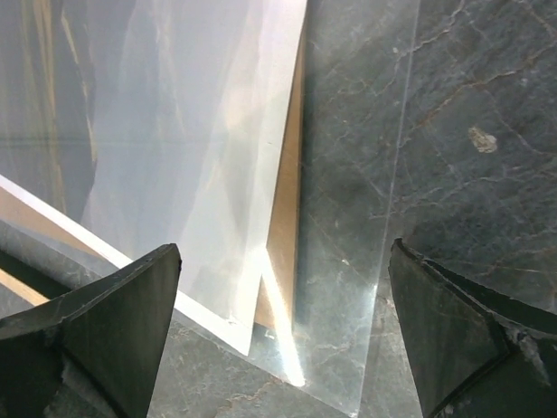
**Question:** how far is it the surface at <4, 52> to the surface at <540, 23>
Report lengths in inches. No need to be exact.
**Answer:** About 15 inches apart.

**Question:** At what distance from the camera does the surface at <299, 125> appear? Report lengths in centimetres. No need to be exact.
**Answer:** I'd estimate 16 centimetres.

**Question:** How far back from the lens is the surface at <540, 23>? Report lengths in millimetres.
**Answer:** I'd estimate 114 millimetres.

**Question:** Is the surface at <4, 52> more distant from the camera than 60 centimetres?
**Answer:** no

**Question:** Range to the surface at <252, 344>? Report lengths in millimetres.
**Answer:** Approximately 207 millimetres.

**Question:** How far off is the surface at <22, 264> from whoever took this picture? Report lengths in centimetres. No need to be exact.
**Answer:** It's about 38 centimetres away.

